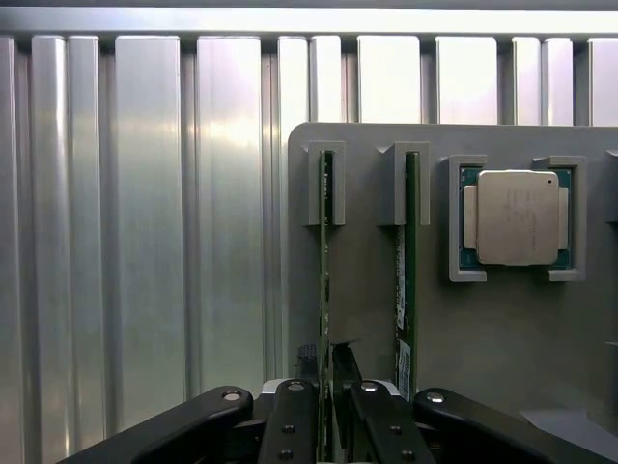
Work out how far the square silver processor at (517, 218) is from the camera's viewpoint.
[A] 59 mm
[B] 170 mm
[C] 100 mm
[B]
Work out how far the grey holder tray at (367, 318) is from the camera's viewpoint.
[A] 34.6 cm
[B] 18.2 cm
[B]
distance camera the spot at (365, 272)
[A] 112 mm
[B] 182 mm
[B]
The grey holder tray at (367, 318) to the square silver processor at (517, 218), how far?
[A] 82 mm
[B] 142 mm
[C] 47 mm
[A]
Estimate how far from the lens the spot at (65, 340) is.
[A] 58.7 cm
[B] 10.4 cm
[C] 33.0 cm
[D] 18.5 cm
[D]
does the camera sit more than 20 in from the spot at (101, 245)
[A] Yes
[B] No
[B]
